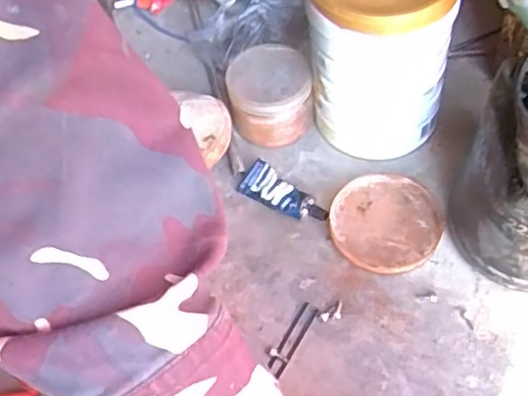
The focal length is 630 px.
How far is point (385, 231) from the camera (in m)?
0.575
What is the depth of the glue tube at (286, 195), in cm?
59.5
